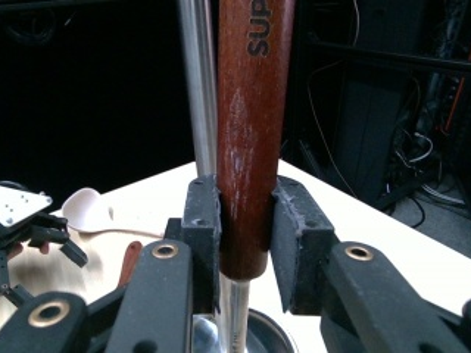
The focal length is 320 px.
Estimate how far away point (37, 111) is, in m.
1.033
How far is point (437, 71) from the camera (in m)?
0.942
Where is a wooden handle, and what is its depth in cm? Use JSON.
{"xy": [256, 19], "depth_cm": 7.4}
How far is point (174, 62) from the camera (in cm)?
120.3
